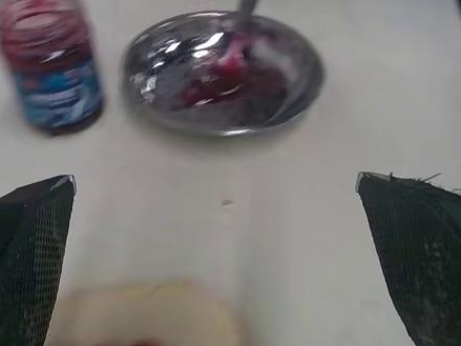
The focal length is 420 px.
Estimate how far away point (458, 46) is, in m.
0.336
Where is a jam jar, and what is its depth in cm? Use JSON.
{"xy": [38, 22], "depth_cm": 22.6}
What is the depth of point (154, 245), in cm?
21.5
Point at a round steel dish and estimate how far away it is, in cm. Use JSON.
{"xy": [168, 54], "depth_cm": 30.2}
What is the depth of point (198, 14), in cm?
31.8
